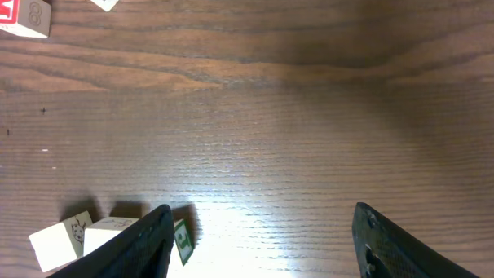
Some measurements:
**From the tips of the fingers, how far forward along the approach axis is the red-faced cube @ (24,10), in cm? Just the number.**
15.8

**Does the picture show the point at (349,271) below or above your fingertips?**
below

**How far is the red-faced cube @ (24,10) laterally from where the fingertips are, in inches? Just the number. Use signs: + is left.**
7.4

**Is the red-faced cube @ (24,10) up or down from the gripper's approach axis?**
up

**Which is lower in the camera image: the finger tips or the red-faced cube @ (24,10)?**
the finger tips

